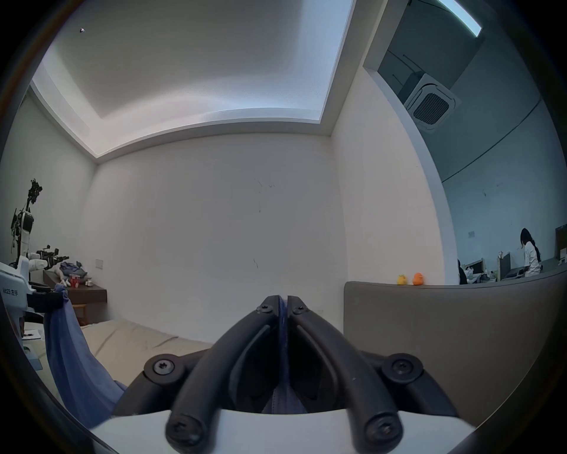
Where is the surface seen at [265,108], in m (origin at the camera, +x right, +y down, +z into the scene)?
(-0.178, -1.200, 1.424)

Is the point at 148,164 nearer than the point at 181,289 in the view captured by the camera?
No

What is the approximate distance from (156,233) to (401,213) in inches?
66.51

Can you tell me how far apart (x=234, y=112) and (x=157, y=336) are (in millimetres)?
2130

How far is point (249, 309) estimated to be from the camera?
1060 mm

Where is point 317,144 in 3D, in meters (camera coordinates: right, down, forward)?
(0.339, -0.831, 1.531)

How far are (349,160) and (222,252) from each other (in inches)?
46.92

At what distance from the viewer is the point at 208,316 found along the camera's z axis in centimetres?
101.7

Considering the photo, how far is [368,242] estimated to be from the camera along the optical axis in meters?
0.91

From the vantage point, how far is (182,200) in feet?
4.14

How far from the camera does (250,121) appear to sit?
1.33 metres

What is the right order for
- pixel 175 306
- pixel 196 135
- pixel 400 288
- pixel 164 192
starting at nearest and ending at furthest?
1. pixel 400 288
2. pixel 175 306
3. pixel 164 192
4. pixel 196 135

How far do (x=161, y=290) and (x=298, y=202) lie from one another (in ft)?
4.28

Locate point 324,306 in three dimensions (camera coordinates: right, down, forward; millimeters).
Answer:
(295, 564, 1097)

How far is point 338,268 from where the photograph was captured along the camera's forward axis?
1.18m

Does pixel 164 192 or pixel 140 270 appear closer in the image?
pixel 140 270

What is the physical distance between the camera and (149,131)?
132.9 cm

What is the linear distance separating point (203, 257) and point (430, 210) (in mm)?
1346

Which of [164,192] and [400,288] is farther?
[164,192]

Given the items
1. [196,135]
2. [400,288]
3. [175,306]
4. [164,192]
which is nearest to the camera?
[400,288]

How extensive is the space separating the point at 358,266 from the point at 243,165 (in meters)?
1.23

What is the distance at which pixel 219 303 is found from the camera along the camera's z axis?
3.458 ft

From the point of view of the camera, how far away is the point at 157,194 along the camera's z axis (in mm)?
1261
